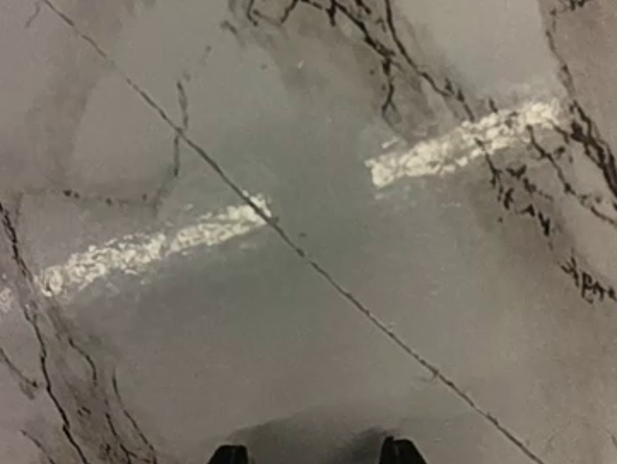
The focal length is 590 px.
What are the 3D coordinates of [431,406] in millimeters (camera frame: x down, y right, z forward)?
(31, 21, 99)

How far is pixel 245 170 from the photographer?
0.098 metres

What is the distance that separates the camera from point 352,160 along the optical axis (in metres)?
0.098

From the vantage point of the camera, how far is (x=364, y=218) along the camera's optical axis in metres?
0.098

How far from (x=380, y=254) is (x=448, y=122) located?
2.5 cm

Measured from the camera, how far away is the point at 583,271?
0.320 feet

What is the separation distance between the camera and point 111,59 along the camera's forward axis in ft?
0.320

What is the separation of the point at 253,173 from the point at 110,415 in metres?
0.051

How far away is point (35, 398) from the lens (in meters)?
0.101

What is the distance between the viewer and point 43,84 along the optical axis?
9.8 cm

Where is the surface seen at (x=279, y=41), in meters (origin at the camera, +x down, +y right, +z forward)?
(-0.032, -0.005, 0.097)

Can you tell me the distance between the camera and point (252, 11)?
9.7cm

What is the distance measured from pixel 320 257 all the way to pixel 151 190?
0.031m

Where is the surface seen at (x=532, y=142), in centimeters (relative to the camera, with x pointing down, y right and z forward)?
(-1.5, 3.9, 9.7)

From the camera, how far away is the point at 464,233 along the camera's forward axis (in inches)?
3.85

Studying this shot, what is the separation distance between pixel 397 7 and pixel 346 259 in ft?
0.145

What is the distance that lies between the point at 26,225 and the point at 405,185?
0.068 metres
